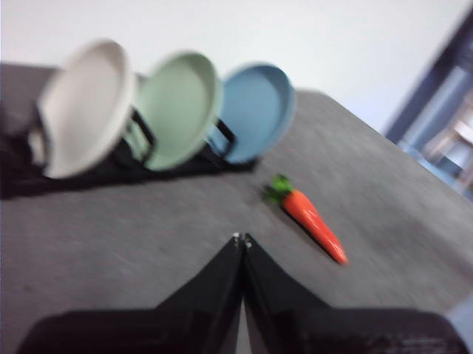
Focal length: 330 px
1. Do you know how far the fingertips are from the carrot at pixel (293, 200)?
About 43.3 cm
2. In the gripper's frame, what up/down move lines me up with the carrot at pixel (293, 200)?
16.0 cm down
